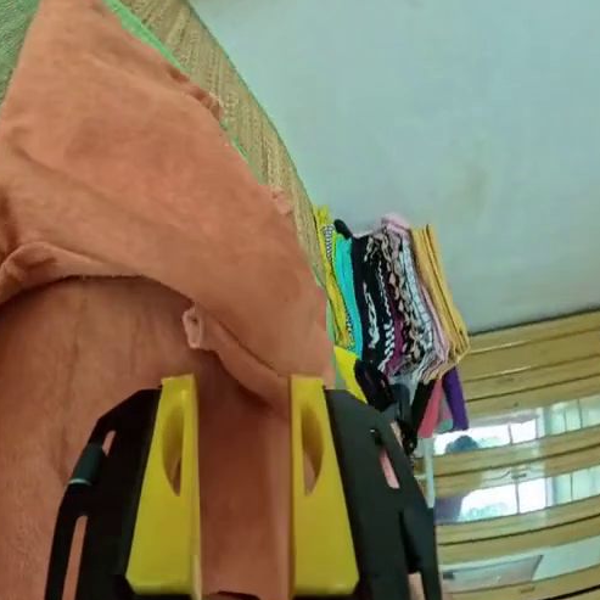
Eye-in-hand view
distance camera the point at (517,329)
Measure in feet. 6.8
Is the distance from the camera to the point at (509,233) greater than the distance to the point at (370,302)? Reply YES or NO. YES
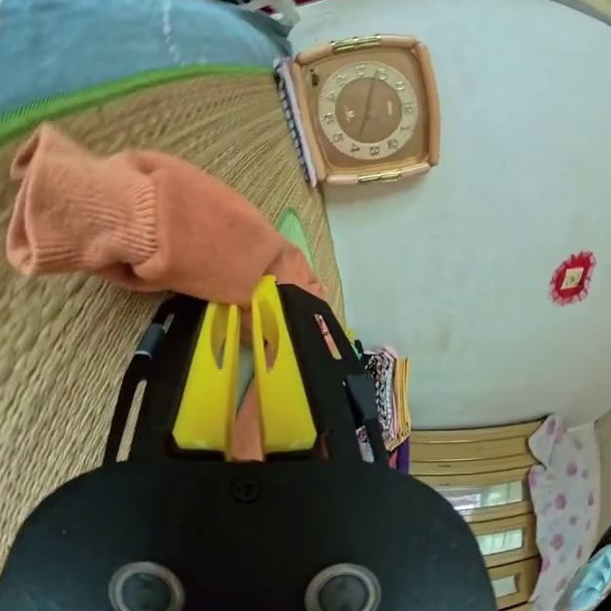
distance camera the point at (299,189)
Measure in feet. 2.6
Is the distance from the camera to the point at (125,144) greater than the distance to the point at (63,444)? Reply YES or NO. YES
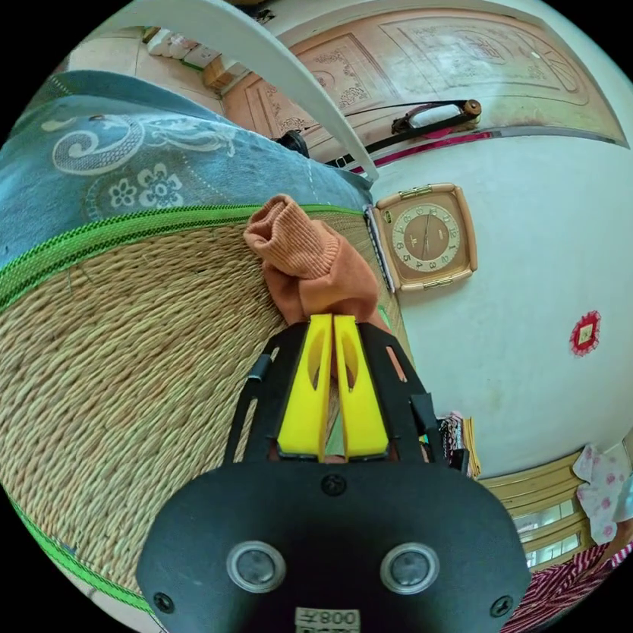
distance camera the point at (481,224)
Measure in feet. 2.6
Is the distance from the camera to the point at (224,184) greater than the distance to the point at (197,215)? Reply YES or NO. YES
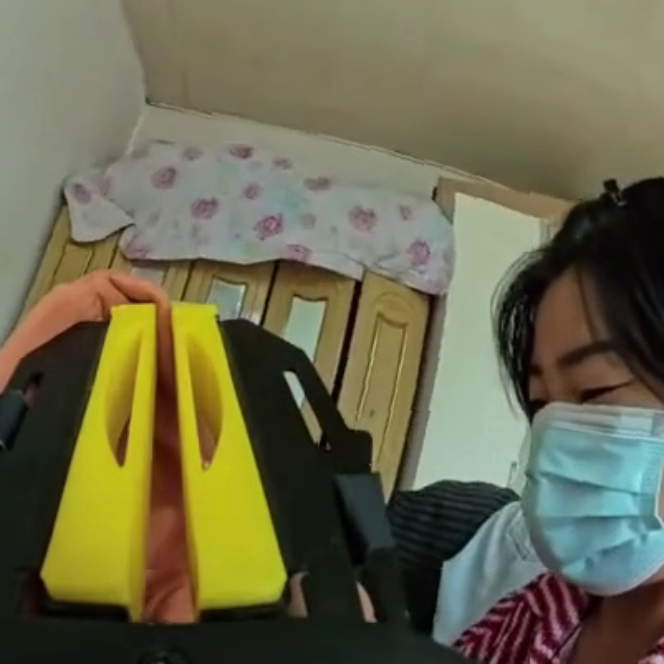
distance camera the point at (461,22)
Measure in feet. 7.1
Is the distance from the camera to the point at (270,285) greater than the distance to the point at (502,106)? Reply YES or NO. NO
